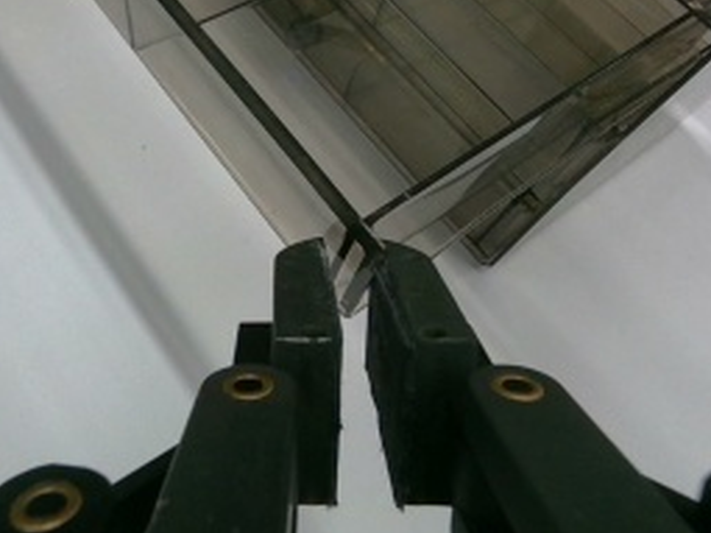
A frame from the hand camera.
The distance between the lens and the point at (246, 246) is 19 centimeters.
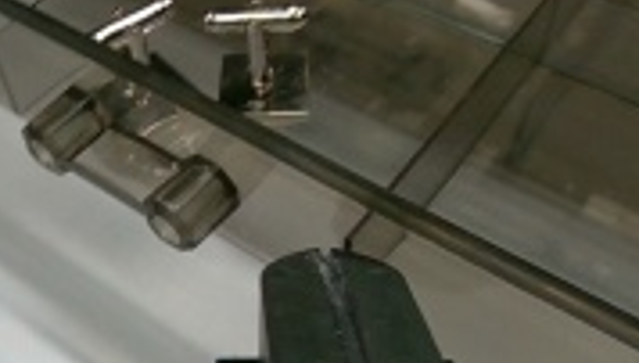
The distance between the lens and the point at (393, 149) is 18 centimeters.
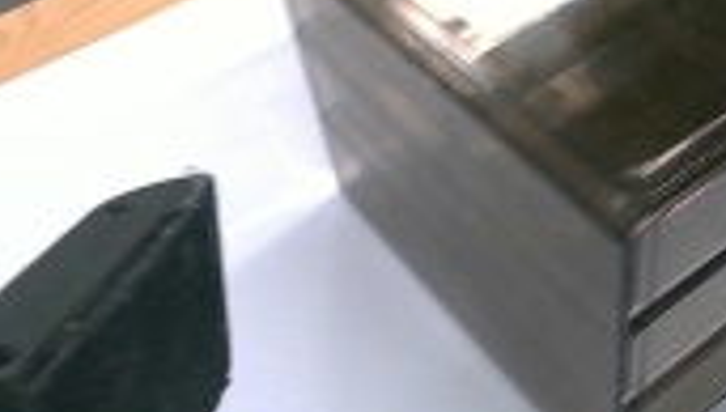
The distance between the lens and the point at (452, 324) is 27 centimeters.
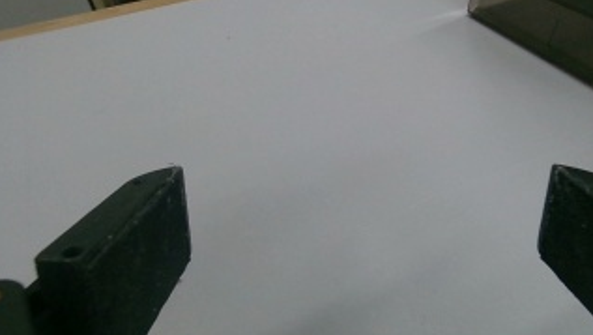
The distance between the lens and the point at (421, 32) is 27 centimeters.
